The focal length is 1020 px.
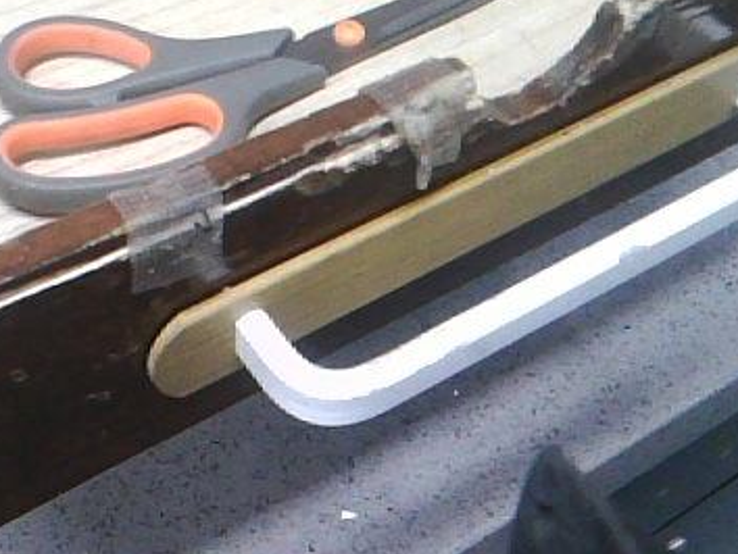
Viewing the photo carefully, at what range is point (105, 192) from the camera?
0.27 meters

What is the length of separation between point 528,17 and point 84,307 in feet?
0.67

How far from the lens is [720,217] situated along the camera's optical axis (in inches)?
9.78

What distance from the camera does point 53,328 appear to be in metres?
0.18

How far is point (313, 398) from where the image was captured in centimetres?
20.5

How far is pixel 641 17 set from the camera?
0.23 m

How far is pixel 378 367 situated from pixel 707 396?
0.715 feet

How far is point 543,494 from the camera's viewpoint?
0.363 feet

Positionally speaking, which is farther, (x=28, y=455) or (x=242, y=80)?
(x=242, y=80)

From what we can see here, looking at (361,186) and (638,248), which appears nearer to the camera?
(361,186)

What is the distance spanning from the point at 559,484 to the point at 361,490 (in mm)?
256

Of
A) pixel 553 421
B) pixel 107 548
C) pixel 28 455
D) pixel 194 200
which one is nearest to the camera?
pixel 194 200

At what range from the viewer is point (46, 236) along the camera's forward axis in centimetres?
17.7

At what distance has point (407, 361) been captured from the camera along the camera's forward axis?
21.2 centimetres

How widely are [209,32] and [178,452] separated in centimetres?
14.7

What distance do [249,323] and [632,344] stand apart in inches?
8.98

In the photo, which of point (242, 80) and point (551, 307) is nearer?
point (551, 307)

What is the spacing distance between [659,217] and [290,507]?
170 millimetres

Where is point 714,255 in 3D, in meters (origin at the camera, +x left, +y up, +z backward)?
(-0.138, 0.008, -0.435)

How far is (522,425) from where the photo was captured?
37.7 cm

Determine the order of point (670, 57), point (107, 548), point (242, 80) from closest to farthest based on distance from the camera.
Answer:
1. point (670, 57)
2. point (242, 80)
3. point (107, 548)

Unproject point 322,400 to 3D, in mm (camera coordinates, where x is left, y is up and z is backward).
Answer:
(9, -25, -205)

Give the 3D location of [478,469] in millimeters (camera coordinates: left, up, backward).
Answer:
(-38, -68, -365)
